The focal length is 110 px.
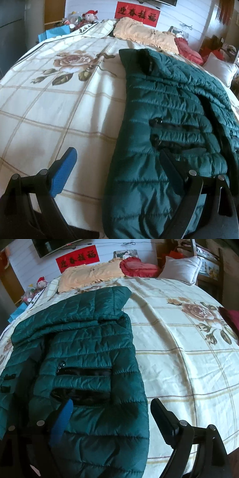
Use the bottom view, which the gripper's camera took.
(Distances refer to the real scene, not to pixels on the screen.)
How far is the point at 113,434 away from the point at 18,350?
401 millimetres

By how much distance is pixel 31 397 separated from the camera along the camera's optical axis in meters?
0.157

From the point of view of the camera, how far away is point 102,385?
0.165 m

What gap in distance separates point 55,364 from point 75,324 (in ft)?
0.390

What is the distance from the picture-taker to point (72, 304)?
287mm

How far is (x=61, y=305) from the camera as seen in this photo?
30.3 cm

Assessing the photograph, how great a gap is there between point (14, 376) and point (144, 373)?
324 mm

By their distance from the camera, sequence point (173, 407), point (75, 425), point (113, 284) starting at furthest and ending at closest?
point (113, 284), point (173, 407), point (75, 425)

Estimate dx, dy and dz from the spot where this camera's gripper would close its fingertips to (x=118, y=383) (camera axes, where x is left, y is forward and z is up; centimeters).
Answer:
(-0.8, 3.6, 1.4)

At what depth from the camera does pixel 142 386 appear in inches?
6.10

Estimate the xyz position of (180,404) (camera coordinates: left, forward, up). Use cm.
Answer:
(-9.6, 14.9, -6.9)

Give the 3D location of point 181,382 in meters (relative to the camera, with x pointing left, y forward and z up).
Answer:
(-0.107, 0.170, -0.038)

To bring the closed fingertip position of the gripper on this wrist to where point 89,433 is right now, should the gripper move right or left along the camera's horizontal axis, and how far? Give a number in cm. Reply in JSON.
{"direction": "left", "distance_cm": 2.7}

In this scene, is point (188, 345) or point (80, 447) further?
point (188, 345)

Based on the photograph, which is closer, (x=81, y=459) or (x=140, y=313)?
(x=81, y=459)

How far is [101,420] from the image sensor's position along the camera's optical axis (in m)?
0.127

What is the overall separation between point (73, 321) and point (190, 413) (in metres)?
0.313

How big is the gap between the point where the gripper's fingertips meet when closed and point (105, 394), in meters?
0.033

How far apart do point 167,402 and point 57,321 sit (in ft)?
0.991

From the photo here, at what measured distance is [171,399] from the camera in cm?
15.6

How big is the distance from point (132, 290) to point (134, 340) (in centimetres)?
32.6

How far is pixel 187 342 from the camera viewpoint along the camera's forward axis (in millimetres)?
226

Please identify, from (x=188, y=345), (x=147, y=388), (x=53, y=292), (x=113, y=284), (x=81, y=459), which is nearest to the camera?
(x=81, y=459)

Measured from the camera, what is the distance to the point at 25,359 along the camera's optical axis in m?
0.234

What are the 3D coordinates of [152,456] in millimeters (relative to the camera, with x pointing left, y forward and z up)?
(-52, 111, -135)

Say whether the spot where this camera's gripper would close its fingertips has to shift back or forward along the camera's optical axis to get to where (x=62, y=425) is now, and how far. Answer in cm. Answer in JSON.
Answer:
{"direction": "back", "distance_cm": 5.4}

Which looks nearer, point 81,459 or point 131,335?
point 81,459
